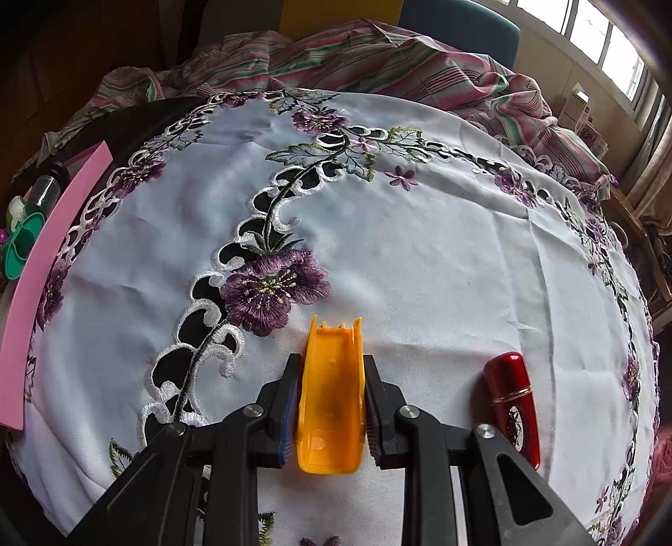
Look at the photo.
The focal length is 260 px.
### Give me the range from the camera to the red glossy capsule at (513, 399). (in mm)
approx. 101 millimetres

### distance from camera to the embroidered tablecloth at (420, 252) (mm)?
approx. 165 millimetres

### Tell me the distance between the camera and point (269, 206). (in mm)
approx. 170 millimetres

